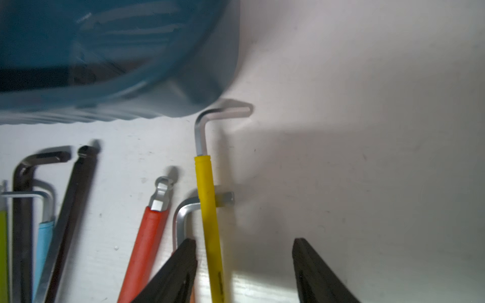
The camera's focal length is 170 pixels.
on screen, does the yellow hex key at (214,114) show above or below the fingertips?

above

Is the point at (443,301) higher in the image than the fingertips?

no

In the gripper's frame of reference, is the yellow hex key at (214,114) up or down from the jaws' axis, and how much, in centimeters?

up by 5.7 centimetres

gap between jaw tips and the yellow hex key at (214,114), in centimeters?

7.8 centimetres

